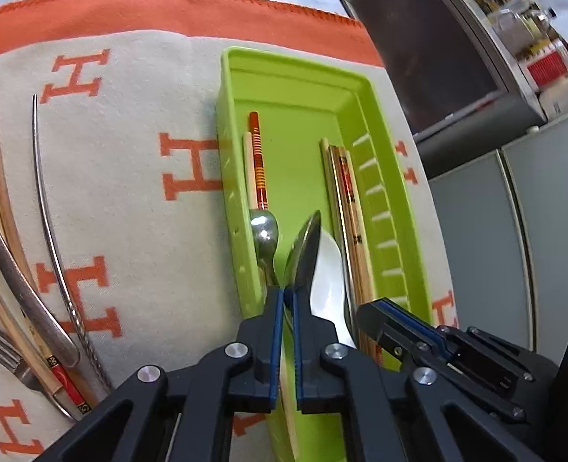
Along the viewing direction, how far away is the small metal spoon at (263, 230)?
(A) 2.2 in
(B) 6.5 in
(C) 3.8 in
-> (B)
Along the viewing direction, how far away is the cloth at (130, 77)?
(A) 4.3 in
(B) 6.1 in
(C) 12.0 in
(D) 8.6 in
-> (B)
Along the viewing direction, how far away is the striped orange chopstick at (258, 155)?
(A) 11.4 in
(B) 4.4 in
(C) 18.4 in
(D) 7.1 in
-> (D)
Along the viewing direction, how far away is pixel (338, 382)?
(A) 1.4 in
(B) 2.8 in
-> (B)
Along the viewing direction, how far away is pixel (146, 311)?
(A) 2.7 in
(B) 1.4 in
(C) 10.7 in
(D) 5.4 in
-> (D)
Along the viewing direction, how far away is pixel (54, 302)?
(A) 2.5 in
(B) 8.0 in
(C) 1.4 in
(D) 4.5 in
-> (D)
